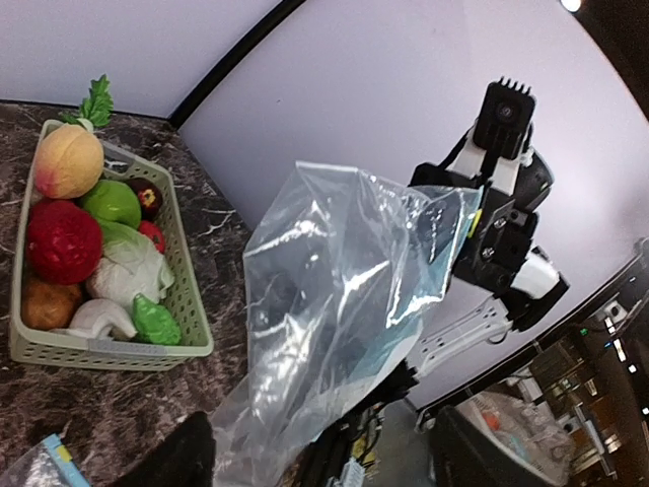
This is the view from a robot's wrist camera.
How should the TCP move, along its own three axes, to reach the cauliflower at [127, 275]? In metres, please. In the end effector's own frame, reaching the cauliflower at [127, 275] takes a move of 0.187 m to the left, 0.064 m down and 0.203 m forward.
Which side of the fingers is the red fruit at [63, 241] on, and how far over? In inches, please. Estimate: 8.1 in to the left.
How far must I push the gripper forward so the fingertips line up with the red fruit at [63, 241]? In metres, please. Still 0.145 m.
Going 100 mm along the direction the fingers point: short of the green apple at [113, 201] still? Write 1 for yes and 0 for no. 1
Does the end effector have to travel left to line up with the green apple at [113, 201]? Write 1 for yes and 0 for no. 1
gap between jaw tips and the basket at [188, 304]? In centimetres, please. The fingertips are 32.8 cm from the basket at [188, 304].
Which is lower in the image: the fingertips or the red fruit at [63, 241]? In the image, the fingertips appear lower than the red fruit at [63, 241].
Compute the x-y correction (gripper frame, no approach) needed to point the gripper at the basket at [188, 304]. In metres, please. The alignment correction needed for the basket at [188, 304] in the gripper's frame is 0.153 m to the left and 0.132 m down.
